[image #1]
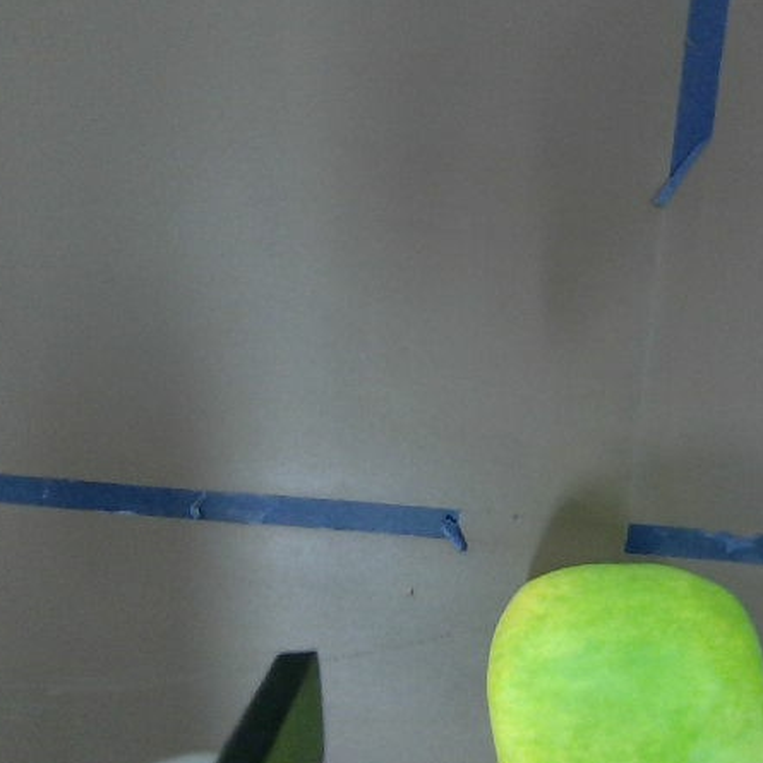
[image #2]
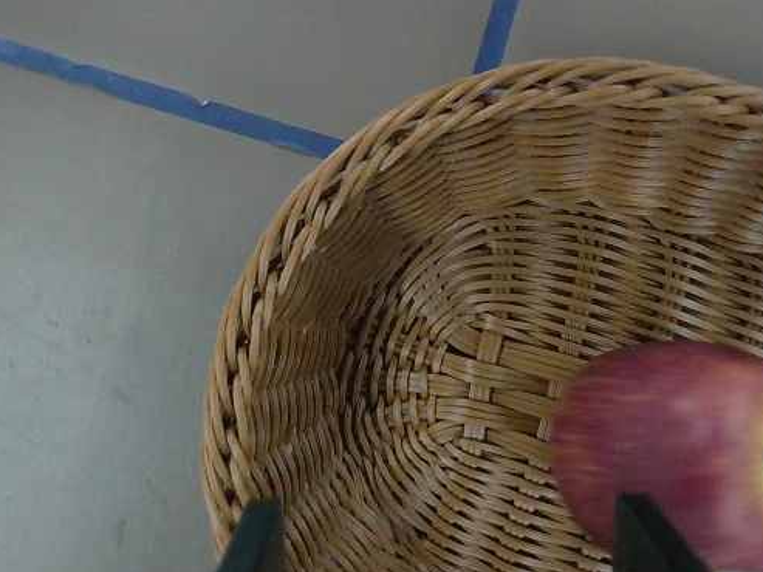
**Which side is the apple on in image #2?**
right

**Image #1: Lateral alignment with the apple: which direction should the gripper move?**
right

